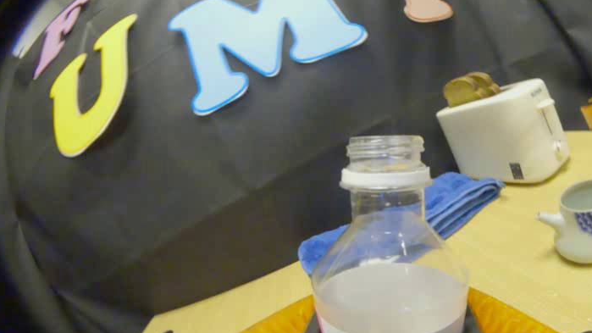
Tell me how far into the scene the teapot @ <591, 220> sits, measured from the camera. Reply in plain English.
The camera sees the teapot @ <591, 220> at a depth of 0.120 meters.
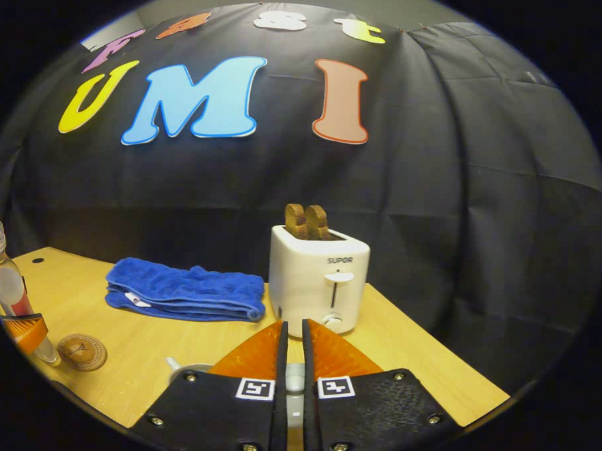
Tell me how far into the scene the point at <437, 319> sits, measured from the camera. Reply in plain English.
The camera sees the point at <437, 319> at a depth of 0.441 meters.
